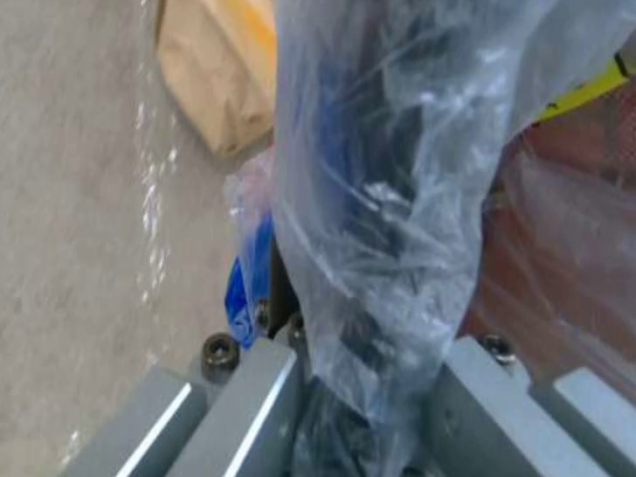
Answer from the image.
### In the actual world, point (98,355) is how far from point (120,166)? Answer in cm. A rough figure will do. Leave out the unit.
15

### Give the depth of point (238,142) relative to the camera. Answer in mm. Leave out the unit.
434

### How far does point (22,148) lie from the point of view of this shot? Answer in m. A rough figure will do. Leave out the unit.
0.40

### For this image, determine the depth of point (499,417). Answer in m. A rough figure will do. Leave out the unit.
0.08

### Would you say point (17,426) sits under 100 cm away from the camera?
yes

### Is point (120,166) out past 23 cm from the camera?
yes

